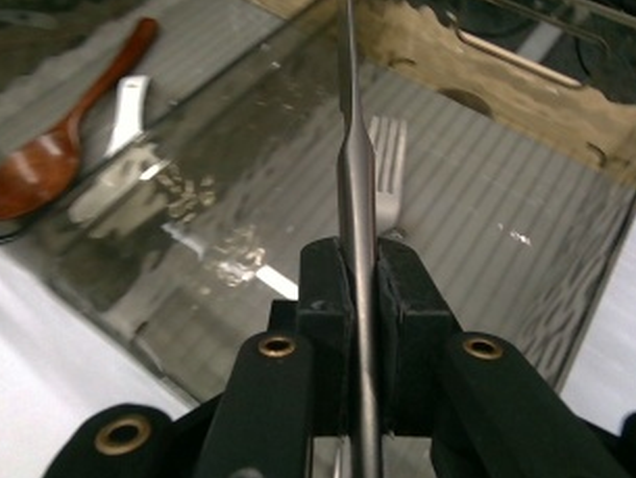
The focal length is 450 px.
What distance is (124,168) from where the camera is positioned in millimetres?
176

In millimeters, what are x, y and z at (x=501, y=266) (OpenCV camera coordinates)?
(95, 14, 238)

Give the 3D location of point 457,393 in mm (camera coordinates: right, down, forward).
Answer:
(20, 22, 64)

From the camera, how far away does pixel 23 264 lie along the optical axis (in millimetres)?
230

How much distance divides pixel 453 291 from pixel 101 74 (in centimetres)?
26.5

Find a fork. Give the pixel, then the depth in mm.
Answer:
(386,172), 265 mm

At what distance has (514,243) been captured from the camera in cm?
24.4

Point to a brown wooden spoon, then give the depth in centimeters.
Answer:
(59, 136), 25.3 centimeters

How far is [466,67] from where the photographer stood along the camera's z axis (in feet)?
0.953

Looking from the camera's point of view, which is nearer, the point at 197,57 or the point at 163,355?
the point at 163,355

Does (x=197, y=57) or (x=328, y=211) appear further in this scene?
(x=197, y=57)

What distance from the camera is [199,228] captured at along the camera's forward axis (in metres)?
0.237

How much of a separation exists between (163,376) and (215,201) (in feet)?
0.293

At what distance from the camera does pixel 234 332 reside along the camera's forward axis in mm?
218

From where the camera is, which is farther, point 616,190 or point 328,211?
point 328,211

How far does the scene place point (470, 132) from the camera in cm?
28.2

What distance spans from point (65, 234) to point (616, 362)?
24.4 cm

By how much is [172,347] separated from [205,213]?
0.069 metres

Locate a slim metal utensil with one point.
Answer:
[357,199]

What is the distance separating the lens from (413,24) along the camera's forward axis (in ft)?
0.950
